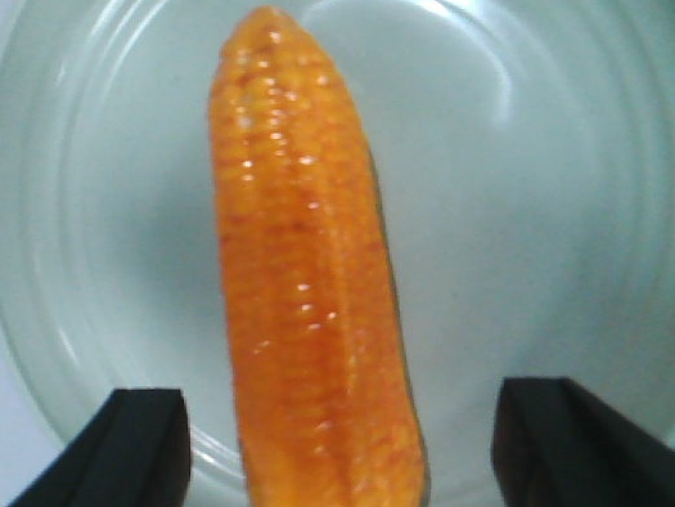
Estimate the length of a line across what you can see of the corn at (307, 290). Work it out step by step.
True size ≈ 3.8 cm
Edge pixels: (226, 304), (389, 277)
Apparent size = sqrt((389 - 226)^2 + (304 - 277)^2) = 165 px
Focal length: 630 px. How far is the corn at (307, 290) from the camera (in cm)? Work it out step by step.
Depth = focal length * true size / apparent size = 630 * 3.8 / 165 = 14.5 cm
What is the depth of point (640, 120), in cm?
14.7
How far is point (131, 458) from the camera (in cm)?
9.2
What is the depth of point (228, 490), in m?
0.177
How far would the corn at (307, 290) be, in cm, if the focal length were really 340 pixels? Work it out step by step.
Depth = focal length * true size / apparent size = 340 * 3.8 / 165 = 7.8 cm
